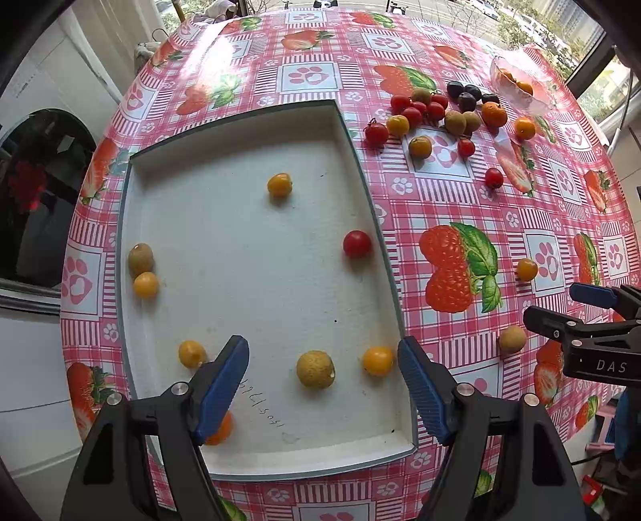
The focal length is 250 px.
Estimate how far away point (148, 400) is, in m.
0.061
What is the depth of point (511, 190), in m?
0.211
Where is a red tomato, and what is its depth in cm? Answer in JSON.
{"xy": [356, 243], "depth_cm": 17.7}
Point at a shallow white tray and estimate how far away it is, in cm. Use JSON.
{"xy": [256, 449], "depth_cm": 16.1}
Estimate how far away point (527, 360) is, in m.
0.177
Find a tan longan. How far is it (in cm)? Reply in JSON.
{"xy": [315, 369], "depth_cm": 15.2}
